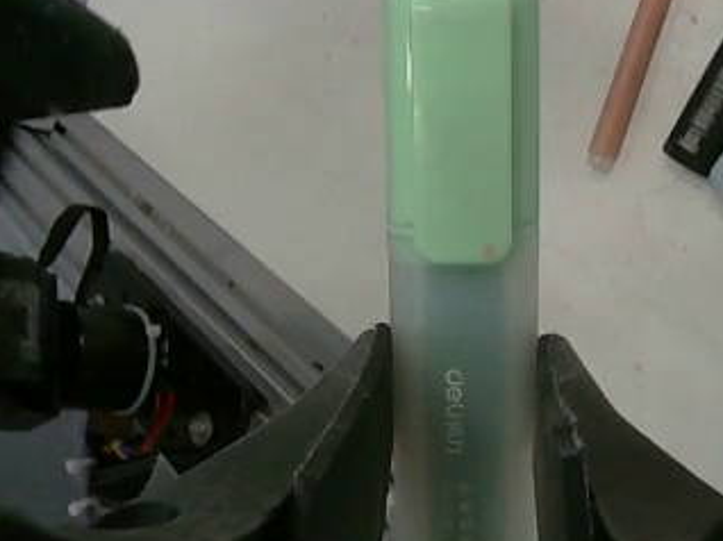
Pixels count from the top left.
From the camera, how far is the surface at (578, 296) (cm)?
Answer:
35.9 cm.
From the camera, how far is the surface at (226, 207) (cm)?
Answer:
55.5 cm.
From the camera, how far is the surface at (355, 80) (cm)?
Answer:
48.3 cm.
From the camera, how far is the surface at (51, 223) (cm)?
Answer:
72.3 cm.
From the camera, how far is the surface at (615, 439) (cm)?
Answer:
9.6 cm.
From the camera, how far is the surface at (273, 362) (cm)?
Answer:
50.3 cm.
